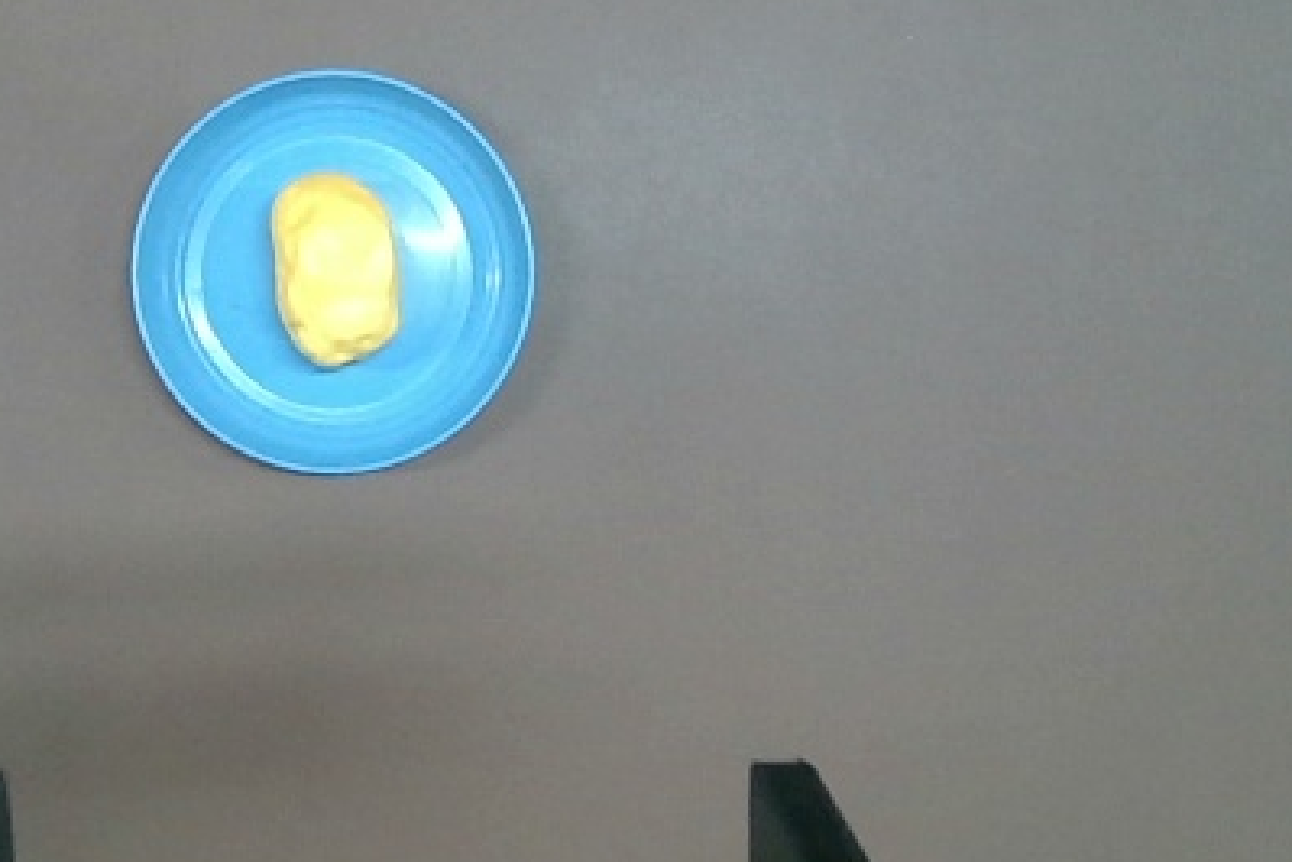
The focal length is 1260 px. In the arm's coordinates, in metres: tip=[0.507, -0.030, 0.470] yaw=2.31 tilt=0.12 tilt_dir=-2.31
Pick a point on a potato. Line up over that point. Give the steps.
Potato: pixel (335, 267)
Going straight down, the gripper lands at: (446, 457)
Offset right in the image ≈ -0.050 m
Offset up in the image ≈ 0.094 m
Image right, in the arm's axes = (cos(yaw), sin(yaw)) = (cos(2.31), sin(2.31)) = (-0.674, 0.739)
Image up, in the arm's axes = (-sin(yaw), cos(yaw)) = (-0.739, -0.674)
Move = offset right · image right + offset up · image up = -0.050 · (-0.674, 0.739) + 0.094 · (-0.739, -0.674) = (-0.036, -0.100) m
Target = tip + move = (0.507, -0.030) + (-0.036, -0.100) = (0.471, -0.130) m
Length of the move = √((-0.036)² + (-0.100)²) = 0.106 m
Lined up before the move (within 0.02 m)? 0.106 ≥ 0.02, so no
